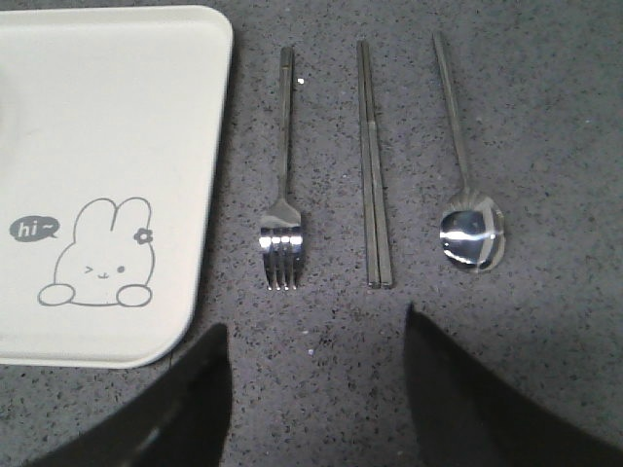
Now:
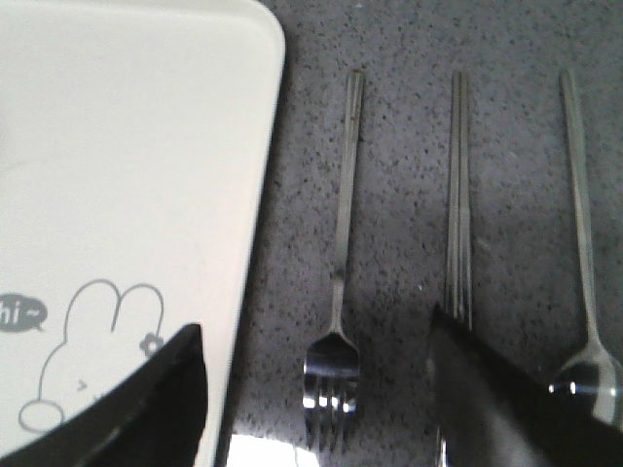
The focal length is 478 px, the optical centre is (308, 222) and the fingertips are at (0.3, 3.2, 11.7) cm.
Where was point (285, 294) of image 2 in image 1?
[244, 192]
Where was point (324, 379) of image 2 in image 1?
[276, 230]
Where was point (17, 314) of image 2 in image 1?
[35, 229]
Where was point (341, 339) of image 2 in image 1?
[287, 207]
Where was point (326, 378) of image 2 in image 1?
[277, 230]
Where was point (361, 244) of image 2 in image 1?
[299, 155]
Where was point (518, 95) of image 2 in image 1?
[404, 52]
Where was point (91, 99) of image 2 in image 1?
[86, 85]
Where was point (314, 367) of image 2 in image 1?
[268, 224]
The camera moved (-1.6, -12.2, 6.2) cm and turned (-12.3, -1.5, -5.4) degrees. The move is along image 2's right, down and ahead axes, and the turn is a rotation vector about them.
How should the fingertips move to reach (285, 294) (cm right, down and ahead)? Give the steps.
Same point in image 1: (244, 192)
Lens distortion: small
With the camera's turn undone = (244, 192) rotated by (12.3, 1.5, 5.4) degrees = (263, 81)
Parallax in y = 81 - 294 = -213 px
Pixels from centre = 81 - 222 = -141 px
Depth = (focal length * move down - pixels from centre * move ahead) / parallax = (478 * (-12.2) - (-141) * 6.2) / (-213) = (-5831.6 - (-874.2)) / (-213) = -4957.4 / (-213) = 23.3 cm
Right of the camera = (x - centre x) * depth / focal length = (285 - 308) * 23.3 / 478 = -1.1 cm
Down from the camera = (y - centre y) * depth / focal length = (294 - 222) * 23.3 / 478 = 3.5 cm
Offset = (right, down, depth) - fingertips = (-1.1, 3.5, 23.3) - (0.3, 3.2, 11.7) = (-1.4, 0.3, 11.6) cm
Between the fingers? no
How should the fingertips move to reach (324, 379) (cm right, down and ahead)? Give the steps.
Same point in image 1: (276, 230)
Lens distortion: small
With the camera's turn undone = (276, 230) rotated by (12.3, 1.5, 5.4) degrees = (292, 124)
Parallax in y = 124 - 379 = -255 px
Pixels from centre = 124 - 222 = -98 px
Depth = (focal length * move down - pixels from centre * move ahead) / parallax = (478 * (-12.2) - (-98) * 6.2) / (-255) = (-5831.6 - (-607.6)) / (-255) = -5224 / (-255) = 20.5 cm
Right of the camera = (x - centre x) * depth / focal length = (324 - 308) * 20.5 / 478 = 0.7 cm
Down from the camera = (y - centre y) * depth / focal length = (379 - 222) * 20.5 / 478 = 6.7 cm
Offset = (right, down, depth) - fingertips = (0.7, 6.7, 20.5) - (0.3, 3.2, 11.7) = (0.4, 3.5, 8.8) cm
Between the fingers? no
